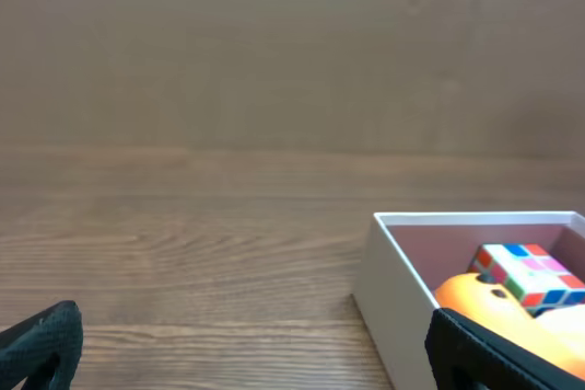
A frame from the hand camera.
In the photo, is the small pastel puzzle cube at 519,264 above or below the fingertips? Above.
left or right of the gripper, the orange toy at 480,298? Right.
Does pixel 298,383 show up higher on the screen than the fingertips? No.
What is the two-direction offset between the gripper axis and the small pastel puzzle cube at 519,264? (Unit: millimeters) Right: 224 mm and down: 114 mm.
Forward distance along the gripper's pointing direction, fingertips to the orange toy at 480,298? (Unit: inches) About 4.8 in.
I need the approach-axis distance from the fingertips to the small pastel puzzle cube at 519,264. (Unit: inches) About 6.8 in.
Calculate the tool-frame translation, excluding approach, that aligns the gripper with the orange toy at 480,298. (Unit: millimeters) Right: 158 mm and down: 104 mm.
